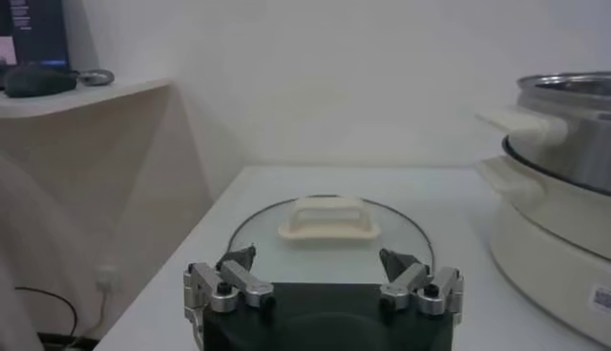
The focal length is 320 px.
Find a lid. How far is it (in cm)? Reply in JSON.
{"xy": [327, 259], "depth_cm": 41.8}
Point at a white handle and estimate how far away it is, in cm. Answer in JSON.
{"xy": [520, 189], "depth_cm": 30.3}
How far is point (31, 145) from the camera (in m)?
0.819
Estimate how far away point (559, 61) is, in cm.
58.8
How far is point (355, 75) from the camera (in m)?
0.649
